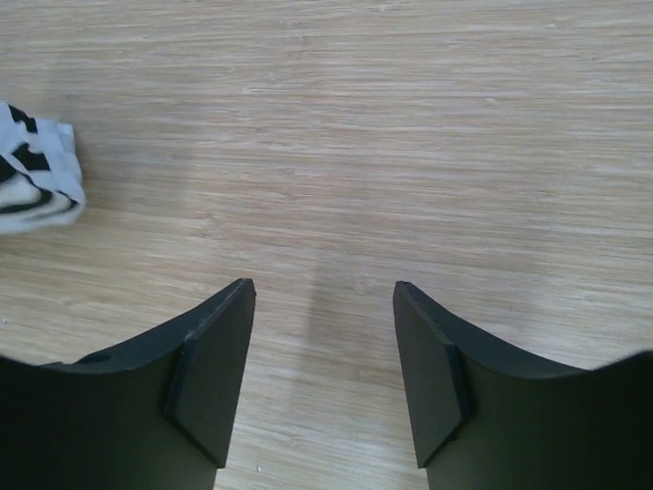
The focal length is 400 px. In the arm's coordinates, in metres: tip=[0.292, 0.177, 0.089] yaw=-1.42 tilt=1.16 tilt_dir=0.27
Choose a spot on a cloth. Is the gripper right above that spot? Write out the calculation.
Cloth: at (42, 193)
Spot straight below the gripper: (357, 313)
Offset right in the image ≈ -0.170 m
Offset up in the image ≈ 0.064 m
Image right, in the arm's axes = (cos(yaw), sin(yaw)) = (cos(-1.42), sin(-1.42)) = (0.150, -0.989)
Image up, in the arm's axes = (-sin(yaw), cos(yaw)) = (0.989, 0.150)
Move = offset right × image right + offset up × image up = -0.170 × (0.150, -0.989) + 0.064 × (0.989, 0.150) = (0.038, 0.178) m
New position = tip + move = (0.292, 0.177) + (0.038, 0.178) = (0.330, 0.355) m
Length of the move = √(0.038² + 0.178²) = 0.182 m
Lined up (within 0.02 m)? 0.182 ≥ 0.02, so no
